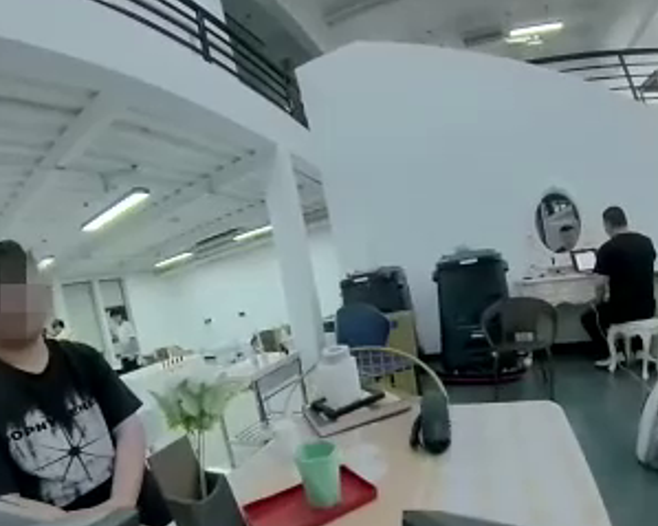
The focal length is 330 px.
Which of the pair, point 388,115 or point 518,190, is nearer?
point 518,190

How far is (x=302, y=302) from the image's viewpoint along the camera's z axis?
2.804 m

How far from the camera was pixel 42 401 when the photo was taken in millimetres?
512

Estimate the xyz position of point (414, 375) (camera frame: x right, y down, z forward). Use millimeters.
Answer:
(581, 714, 2096)

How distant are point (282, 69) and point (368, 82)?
1.098 metres

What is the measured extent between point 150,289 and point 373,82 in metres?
4.145

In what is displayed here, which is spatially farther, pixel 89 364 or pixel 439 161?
pixel 439 161

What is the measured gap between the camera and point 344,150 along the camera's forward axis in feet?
11.500

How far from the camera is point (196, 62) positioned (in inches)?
84.37

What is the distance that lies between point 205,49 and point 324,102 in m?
1.450

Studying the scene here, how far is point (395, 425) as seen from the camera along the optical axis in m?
0.665

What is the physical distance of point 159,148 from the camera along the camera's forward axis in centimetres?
266.1

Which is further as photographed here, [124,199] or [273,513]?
[124,199]

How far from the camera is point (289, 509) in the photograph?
410mm

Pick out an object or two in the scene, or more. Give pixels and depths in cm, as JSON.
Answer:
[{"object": "cup", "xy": [320, 472], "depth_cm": 40.0}]

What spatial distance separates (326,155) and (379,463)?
11.129ft

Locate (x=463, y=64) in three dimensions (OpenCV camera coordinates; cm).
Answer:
(136.2, -199.8, 320.0)

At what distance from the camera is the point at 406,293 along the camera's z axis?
2.894m
